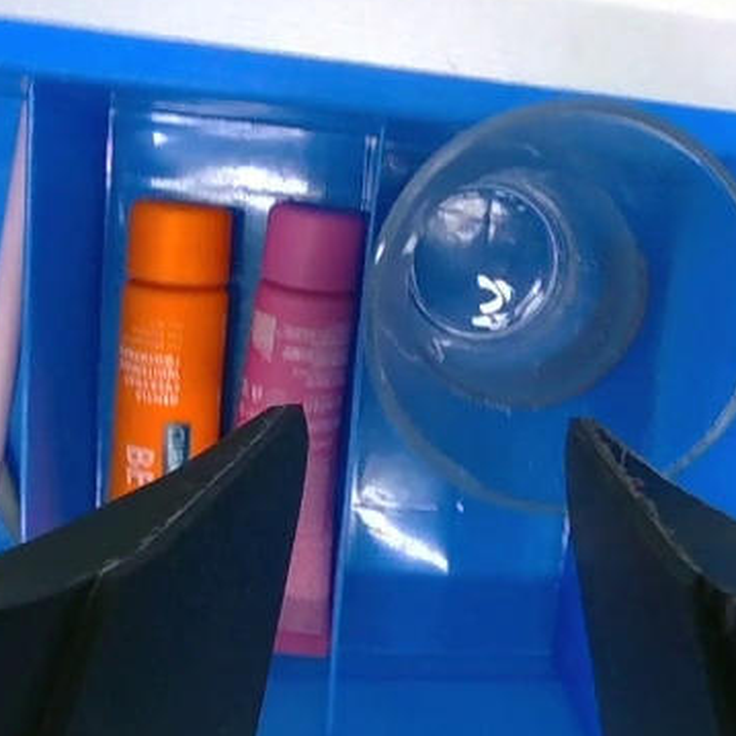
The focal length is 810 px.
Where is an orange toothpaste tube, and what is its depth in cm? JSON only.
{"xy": [179, 253], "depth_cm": 22.3}
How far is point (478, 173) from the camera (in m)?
0.218
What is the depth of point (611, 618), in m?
0.106
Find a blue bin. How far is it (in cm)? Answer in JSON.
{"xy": [447, 708], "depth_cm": 26.1}
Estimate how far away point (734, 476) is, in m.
0.296
